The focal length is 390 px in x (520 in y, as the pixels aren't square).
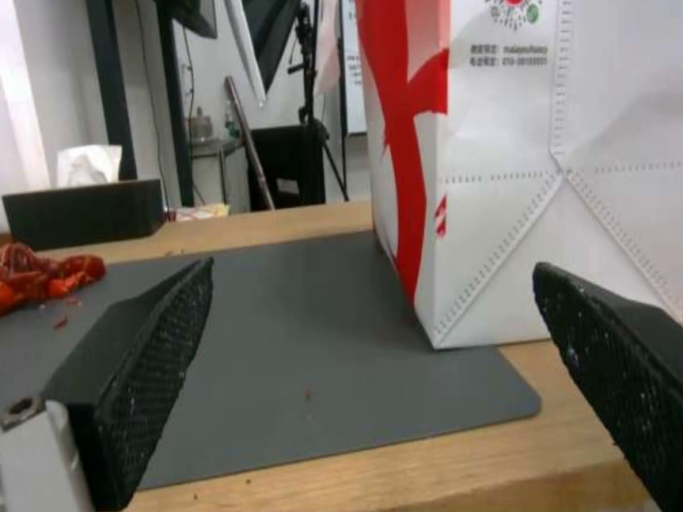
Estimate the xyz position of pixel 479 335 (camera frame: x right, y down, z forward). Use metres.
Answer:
(0.101, 0.044, 0.281)

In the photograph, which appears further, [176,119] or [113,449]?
[176,119]

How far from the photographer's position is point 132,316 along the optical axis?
0.088 meters

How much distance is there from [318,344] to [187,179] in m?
1.274

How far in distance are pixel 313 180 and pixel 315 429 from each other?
2.161 meters

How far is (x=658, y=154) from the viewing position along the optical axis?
0.865 ft

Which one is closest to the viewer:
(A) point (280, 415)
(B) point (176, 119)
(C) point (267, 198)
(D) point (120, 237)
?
(A) point (280, 415)

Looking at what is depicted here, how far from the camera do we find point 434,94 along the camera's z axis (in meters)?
0.256

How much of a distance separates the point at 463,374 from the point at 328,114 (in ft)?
8.122

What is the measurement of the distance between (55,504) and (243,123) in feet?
8.470

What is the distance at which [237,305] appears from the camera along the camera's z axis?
401 millimetres

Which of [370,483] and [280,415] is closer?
[370,483]

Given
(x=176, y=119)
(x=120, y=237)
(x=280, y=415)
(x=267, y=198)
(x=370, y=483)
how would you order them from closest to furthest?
(x=370, y=483) → (x=280, y=415) → (x=120, y=237) → (x=176, y=119) → (x=267, y=198)

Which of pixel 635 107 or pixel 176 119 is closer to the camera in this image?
pixel 635 107

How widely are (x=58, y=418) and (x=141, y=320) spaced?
0.078ft

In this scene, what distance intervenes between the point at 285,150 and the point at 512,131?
2.466 meters

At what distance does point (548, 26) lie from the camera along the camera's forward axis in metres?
0.251

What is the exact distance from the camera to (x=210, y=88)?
99.11 inches

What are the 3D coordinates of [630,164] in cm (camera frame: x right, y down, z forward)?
(20.1, -4.8, 26.6)

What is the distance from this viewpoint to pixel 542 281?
11.6cm

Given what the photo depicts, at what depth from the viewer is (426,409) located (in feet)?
0.762

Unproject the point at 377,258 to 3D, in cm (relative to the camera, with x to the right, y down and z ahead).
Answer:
(4.5, 0.2, 48.9)

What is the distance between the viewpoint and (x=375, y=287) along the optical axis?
1.337 feet
